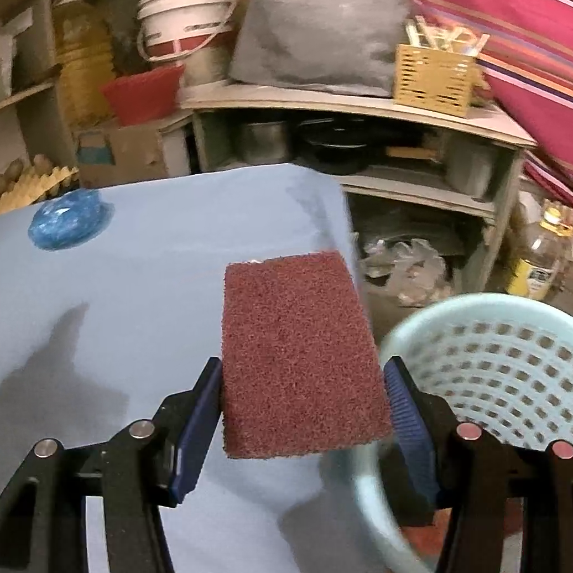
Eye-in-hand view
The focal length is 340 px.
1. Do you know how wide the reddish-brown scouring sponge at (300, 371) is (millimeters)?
It's about 51 millimeters across.
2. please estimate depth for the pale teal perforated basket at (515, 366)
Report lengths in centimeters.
About 27.5 centimeters.
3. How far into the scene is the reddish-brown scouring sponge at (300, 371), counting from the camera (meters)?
Around 0.105 meters.
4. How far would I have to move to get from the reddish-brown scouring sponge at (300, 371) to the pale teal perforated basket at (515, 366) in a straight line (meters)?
Best guess: 0.273 meters.
